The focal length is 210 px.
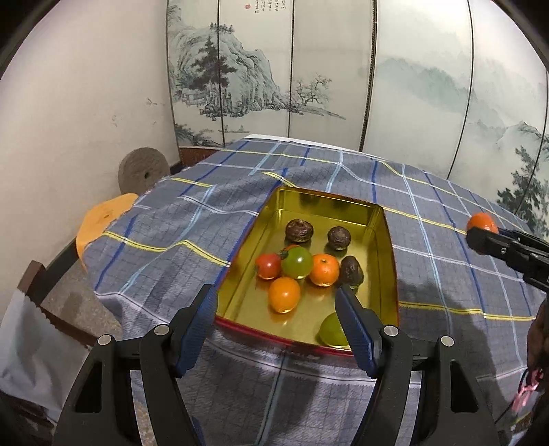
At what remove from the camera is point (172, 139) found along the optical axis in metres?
1.550

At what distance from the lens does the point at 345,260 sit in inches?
9.41

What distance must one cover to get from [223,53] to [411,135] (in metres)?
1.209

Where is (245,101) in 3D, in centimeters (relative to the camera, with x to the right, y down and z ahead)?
(-19.0, -84.2, 116.6)

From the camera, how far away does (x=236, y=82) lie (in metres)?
1.088

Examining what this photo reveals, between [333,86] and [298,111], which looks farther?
[298,111]

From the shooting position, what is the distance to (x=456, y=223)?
1.178ft

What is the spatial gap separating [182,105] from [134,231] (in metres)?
1.493

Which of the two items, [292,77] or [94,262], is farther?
[292,77]

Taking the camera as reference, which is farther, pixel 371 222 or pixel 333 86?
pixel 333 86

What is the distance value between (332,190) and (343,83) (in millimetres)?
755

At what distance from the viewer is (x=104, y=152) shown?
40.53 inches

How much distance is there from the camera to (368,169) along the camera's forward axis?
487 mm

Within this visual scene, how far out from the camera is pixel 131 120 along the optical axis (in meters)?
1.132

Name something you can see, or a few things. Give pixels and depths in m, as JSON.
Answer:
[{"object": "red tomato", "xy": [268, 266], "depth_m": 0.239}, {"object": "counter", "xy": [178, 220], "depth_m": 0.332}, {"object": "green tomato", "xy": [297, 262], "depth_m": 0.221}]

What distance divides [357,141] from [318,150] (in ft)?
1.465

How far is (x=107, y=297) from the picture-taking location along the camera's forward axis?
0.656ft

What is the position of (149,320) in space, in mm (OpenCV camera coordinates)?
(-139, 98, 188)
